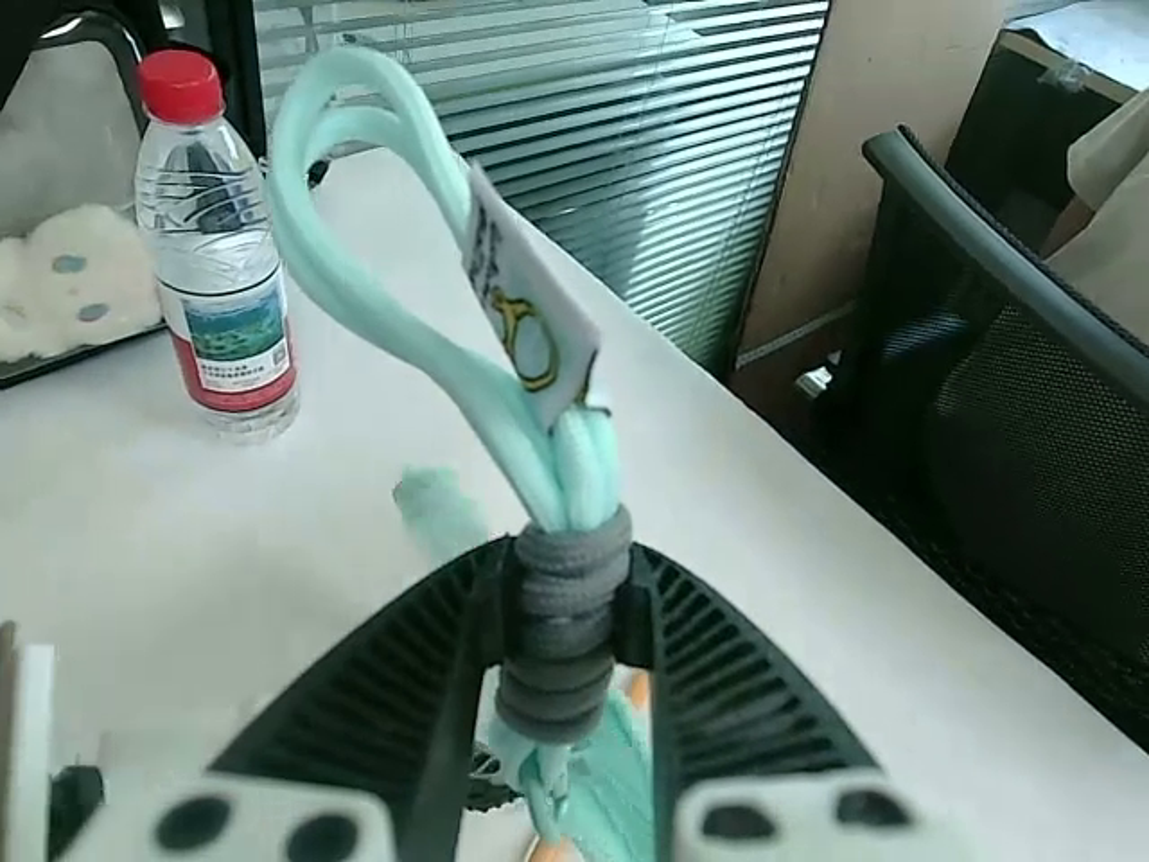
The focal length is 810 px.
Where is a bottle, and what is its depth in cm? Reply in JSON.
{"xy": [201, 211], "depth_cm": 37.8}
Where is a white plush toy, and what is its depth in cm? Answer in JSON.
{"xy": [78, 288], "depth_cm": 45.7}
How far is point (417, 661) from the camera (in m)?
0.103
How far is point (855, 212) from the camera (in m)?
1.301
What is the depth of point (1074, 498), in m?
0.569
